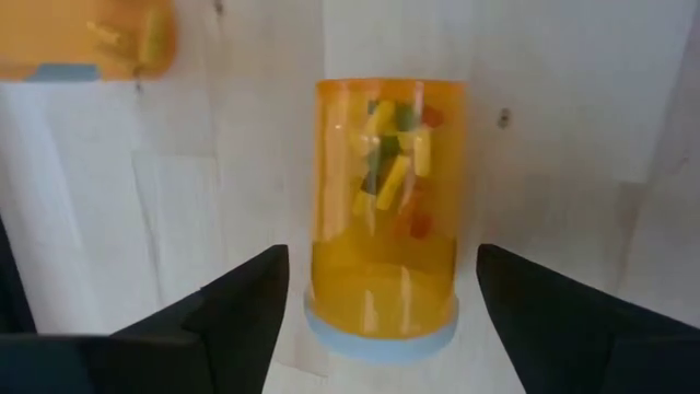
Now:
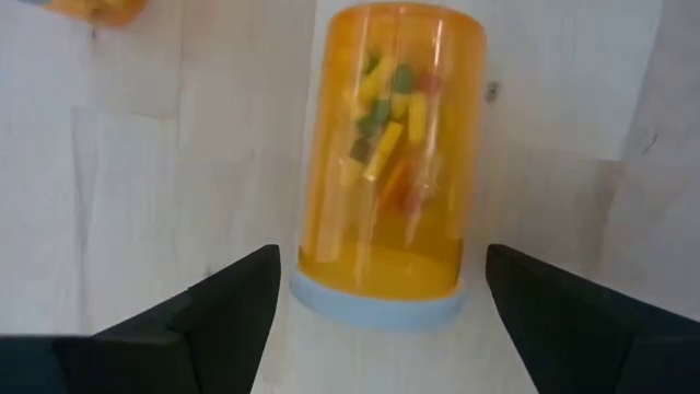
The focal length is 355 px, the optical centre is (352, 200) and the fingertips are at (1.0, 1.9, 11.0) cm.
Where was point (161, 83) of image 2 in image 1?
[198, 126]
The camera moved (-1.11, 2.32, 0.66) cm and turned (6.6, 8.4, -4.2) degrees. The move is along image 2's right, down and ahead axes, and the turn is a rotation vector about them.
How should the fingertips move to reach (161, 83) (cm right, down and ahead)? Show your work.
Same point in image 1: (198, 126)
Lens distortion: small
Without the rotation = (198, 126) rotated by (-6.6, -8.4, 4.2) degrees = (140, 150)
Disparity in y = 150 − 83 = 67 px
Pixels from centre = 150 − 200 = -50 px
Depth = (focal length × move down − pixels from centre × move ahead) / disparity = (355 × 2.32 − (-50) × 0.66) / 67 = (823.6 − (-33)) / 67 = 856.6 / 67 = 12.8 cm
Right of the camera = (x − centre x) × depth / focal length = (161 − 352) × 12.8 / 355 = -6.9 cm
Down from the camera = (y − centre y) × depth / focal length = (83 − 200) × 12.8 / 355 = -4.2 cm
Offset = (right, down, depth) − fingertips = (-6.9, -4.2, 12.8) − (1.0, 1.9, 11.0) = (-7.9, -6.1, 1.8) cm
Is that point where the fingertips would close? no
